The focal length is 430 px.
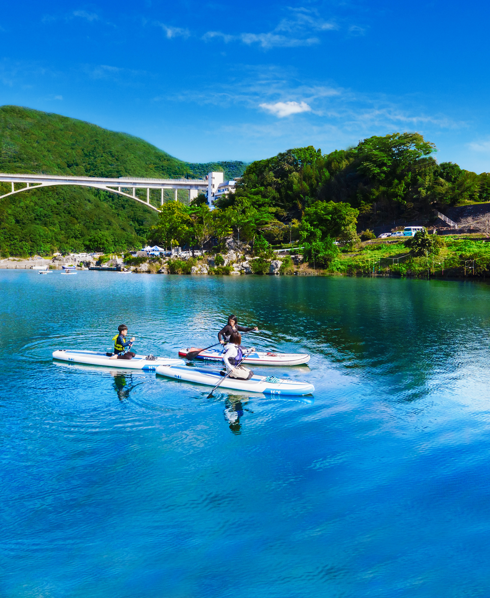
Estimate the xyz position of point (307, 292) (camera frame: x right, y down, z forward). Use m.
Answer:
(6.48, -0.64, 44.47)

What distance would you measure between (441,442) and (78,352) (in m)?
13.7

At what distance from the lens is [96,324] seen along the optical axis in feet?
84.2

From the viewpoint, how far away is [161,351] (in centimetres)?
1961

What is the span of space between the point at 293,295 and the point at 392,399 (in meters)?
28.8

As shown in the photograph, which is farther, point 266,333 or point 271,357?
point 266,333

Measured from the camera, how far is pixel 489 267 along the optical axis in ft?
190

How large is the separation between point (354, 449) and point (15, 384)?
11573 mm

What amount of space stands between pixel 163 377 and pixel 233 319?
3394 millimetres

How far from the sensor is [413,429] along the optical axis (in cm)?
1150

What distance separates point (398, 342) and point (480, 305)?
52.8 feet

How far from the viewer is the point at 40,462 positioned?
31.5 feet

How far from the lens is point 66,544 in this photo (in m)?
7.05

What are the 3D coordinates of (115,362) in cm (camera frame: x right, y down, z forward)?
(-501, 246, 1658)

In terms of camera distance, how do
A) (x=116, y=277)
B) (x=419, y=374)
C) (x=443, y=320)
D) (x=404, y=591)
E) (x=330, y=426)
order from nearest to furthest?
(x=404, y=591) → (x=330, y=426) → (x=419, y=374) → (x=443, y=320) → (x=116, y=277)

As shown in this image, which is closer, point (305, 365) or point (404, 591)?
point (404, 591)

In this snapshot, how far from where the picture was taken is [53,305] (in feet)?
112

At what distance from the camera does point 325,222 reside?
257ft

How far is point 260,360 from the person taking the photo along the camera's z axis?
17.3 m

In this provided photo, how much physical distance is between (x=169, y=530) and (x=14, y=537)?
8.47ft

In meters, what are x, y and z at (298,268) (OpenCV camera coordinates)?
(9.52, -5.47, 76.44)

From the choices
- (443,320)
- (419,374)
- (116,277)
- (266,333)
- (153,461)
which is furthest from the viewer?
(116,277)

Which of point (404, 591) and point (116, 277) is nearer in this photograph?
point (404, 591)
